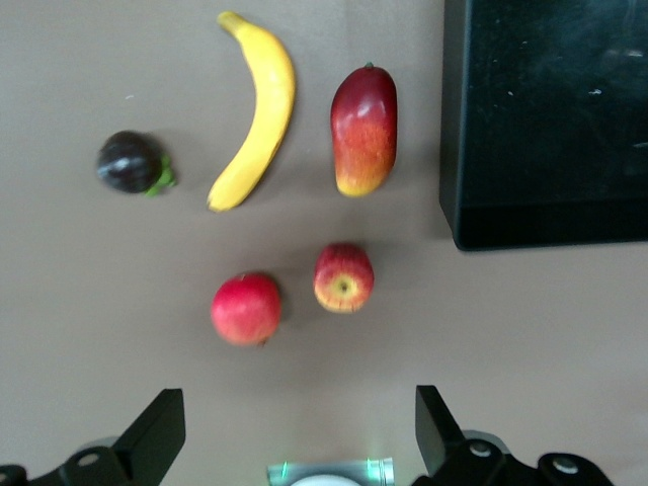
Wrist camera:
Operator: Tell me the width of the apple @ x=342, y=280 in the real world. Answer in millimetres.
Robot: ~63 millimetres.
